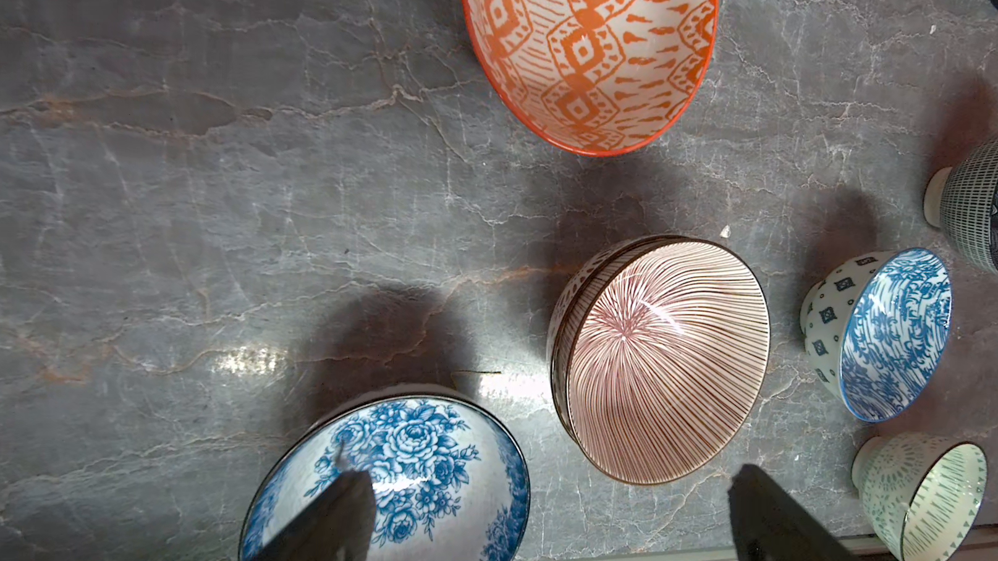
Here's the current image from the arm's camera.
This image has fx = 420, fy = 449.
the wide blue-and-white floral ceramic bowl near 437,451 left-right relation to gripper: left
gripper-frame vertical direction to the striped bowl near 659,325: down
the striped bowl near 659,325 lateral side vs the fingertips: right
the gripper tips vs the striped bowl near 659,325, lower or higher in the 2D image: lower
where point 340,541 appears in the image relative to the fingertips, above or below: below
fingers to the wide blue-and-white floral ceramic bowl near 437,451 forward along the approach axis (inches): 3.7
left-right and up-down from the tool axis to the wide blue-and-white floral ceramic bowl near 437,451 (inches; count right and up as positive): -2.4, -4.1
